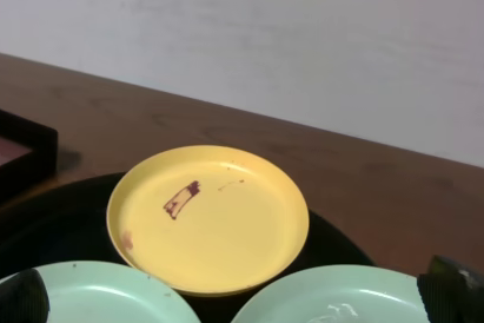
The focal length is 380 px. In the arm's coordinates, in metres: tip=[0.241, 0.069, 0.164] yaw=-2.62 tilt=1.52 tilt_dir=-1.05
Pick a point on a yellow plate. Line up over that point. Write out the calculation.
Yellow plate: at (207, 217)
Going straight down, the gripper lands: below the image
Offset right in the image: about -0.004 m
Offset up in the image: about 0.230 m
Image right, in the arm's axes = (cos(yaw), sin(yaw)) = (cos(-2.62), sin(-2.62)) = (-0.867, -0.498)
Image up, in the arm's axes = (-sin(yaw), cos(yaw)) = (0.498, -0.867)
Move = offset right * image right + offset up * image up = -0.004 * (-0.867, -0.498) + 0.230 * (0.498, -0.867) = (0.118, -0.197) m
Goal = tip + move = (0.241, 0.069) + (0.118, -0.197) = (0.359, -0.128) m
Length of the move = sqrt(0.118^2 + (-0.197)^2) = 0.230 m
Lined up to begin with (within 0.02 m)? 0.230 >= 0.02, so no
